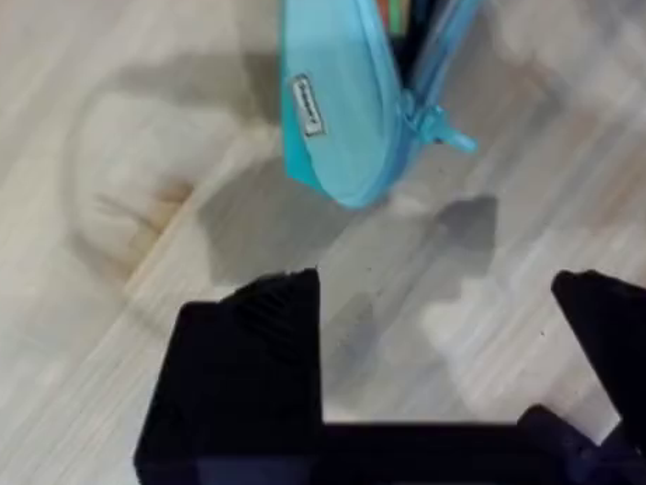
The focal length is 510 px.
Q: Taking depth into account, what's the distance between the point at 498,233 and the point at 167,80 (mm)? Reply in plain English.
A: Measured point to point, the point at 498,233 and the point at 167,80 are 235 mm apart.
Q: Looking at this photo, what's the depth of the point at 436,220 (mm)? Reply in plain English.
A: The point at 436,220 lies at roughly 343 mm from the camera.
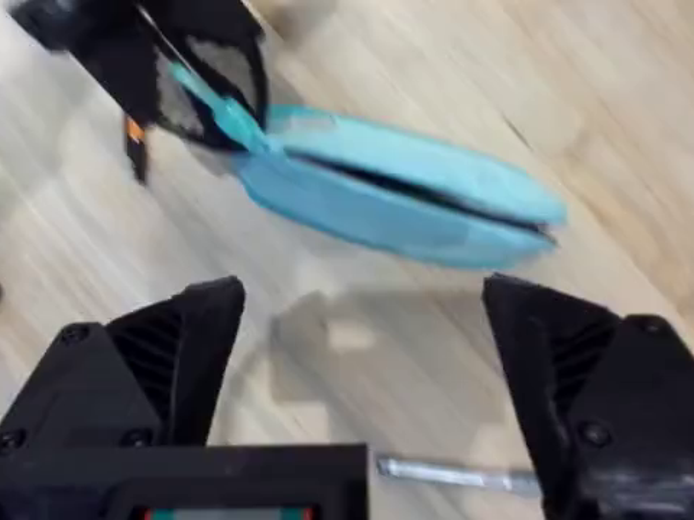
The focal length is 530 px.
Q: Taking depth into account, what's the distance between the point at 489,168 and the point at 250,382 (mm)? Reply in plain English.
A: Measured point to point, the point at 489,168 and the point at 250,382 are 233 mm apart.
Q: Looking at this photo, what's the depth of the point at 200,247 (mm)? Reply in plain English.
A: The point at 200,247 lies at roughly 408 mm from the camera.
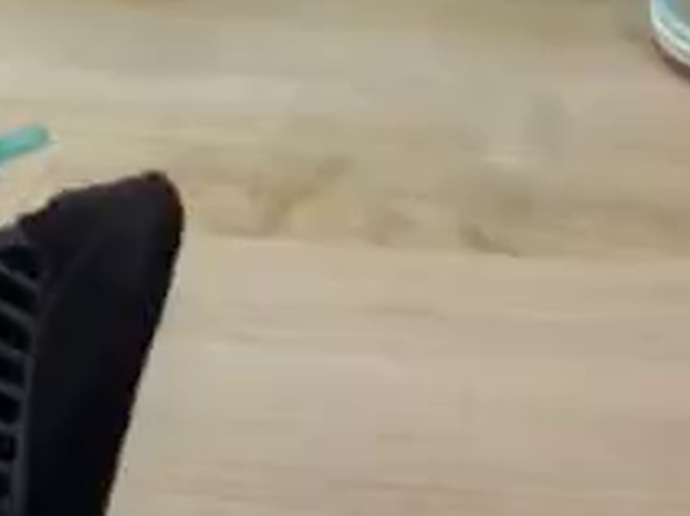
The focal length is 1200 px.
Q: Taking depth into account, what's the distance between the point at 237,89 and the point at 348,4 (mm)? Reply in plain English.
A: Measured point to point, the point at 237,89 and the point at 348,4 are 75 mm apart.
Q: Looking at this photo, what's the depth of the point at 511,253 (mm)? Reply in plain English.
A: The point at 511,253 lies at roughly 407 mm from the camera.
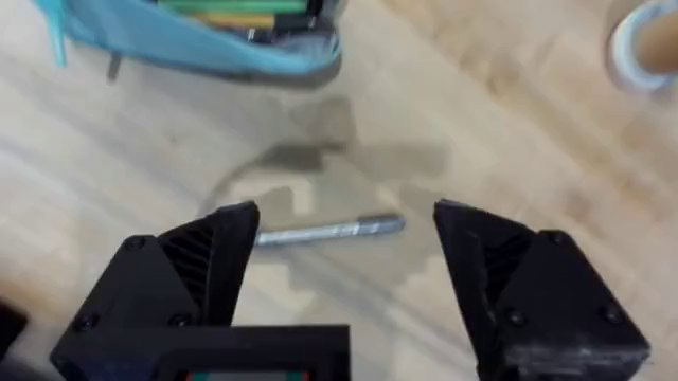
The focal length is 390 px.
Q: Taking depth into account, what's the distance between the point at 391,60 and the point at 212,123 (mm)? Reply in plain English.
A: Measured point to point, the point at 391,60 and the point at 212,123 are 170 mm apart.
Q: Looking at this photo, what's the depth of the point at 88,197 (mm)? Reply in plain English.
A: The point at 88,197 lies at roughly 330 mm from the camera.
